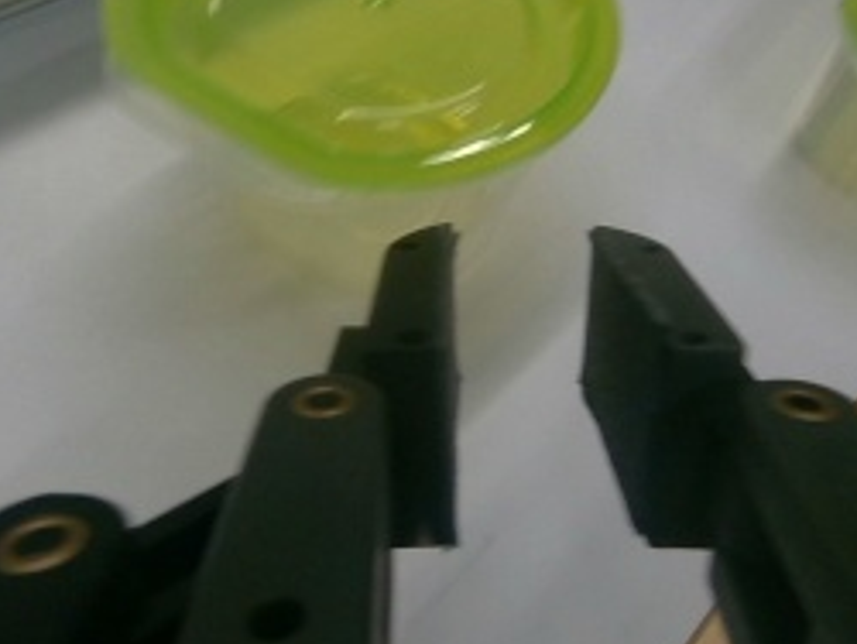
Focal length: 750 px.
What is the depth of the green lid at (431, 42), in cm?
15.1
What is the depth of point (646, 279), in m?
0.096
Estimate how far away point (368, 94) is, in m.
0.149
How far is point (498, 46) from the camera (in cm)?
16.1
